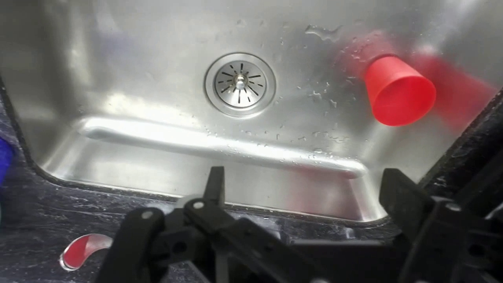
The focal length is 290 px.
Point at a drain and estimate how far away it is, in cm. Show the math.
Pixel: (240, 77)
Opposite edges: (205, 84), (275, 84)
Size in the image = 275 - 205 = 70 px
Actual size ~ 10.9 cm
Depth = focal length * actual size / size in the image = 290 * 10.9 / 70 = 45.2 cm
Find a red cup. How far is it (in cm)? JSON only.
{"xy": [401, 90], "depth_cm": 35.9}
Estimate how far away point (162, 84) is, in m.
0.458
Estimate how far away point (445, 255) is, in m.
0.082
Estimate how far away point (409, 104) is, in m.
0.366
